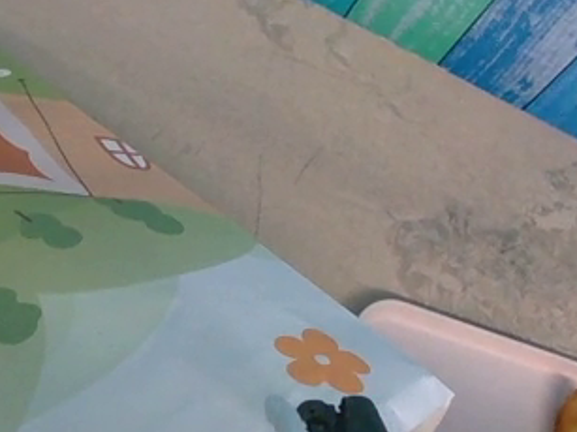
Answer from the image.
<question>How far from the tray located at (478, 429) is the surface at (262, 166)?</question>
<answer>Around 21.2cm</answer>
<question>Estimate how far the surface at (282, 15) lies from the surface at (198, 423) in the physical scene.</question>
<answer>Around 41.7cm</answer>
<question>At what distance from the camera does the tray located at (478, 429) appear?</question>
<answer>Around 44.7cm</answer>
